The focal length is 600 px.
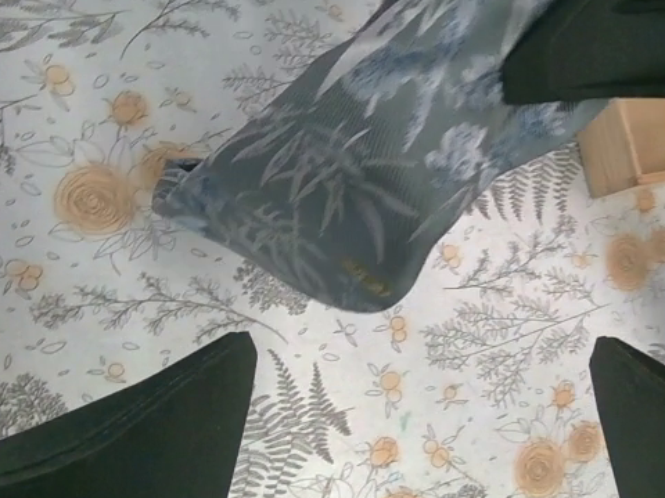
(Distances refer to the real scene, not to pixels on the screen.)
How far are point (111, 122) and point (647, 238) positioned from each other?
38.7 cm

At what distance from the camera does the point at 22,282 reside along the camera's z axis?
33.7 centimetres

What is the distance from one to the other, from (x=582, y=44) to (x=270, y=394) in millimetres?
270

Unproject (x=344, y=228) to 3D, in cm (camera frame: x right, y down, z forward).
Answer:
(0.4, -0.5, 16.2)

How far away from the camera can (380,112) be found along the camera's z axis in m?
0.147

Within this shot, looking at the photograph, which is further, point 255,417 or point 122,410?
point 255,417

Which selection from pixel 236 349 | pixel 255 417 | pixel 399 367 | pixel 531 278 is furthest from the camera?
pixel 531 278

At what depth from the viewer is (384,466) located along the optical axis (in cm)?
36.7

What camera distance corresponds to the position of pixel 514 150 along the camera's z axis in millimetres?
164

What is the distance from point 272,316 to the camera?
1.194 feet

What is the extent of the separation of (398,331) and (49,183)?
0.700 feet

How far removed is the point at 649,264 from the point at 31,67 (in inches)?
17.08

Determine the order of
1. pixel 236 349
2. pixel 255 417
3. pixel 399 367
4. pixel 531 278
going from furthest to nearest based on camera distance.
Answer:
pixel 531 278 → pixel 399 367 → pixel 255 417 → pixel 236 349

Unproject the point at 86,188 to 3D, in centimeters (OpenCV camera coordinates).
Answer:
(-13.1, -3.2, 35.1)

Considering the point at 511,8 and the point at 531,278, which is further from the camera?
the point at 531,278

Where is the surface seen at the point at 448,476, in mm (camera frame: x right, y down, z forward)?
(75, 149, 376)

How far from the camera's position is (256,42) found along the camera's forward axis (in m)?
0.387

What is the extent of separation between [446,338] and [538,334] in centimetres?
7.2

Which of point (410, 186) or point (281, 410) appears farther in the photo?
point (281, 410)

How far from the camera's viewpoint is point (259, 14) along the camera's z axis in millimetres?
389

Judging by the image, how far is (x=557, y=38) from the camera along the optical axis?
0.150 meters

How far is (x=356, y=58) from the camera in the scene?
144mm

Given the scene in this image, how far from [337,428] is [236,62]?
23.1 centimetres
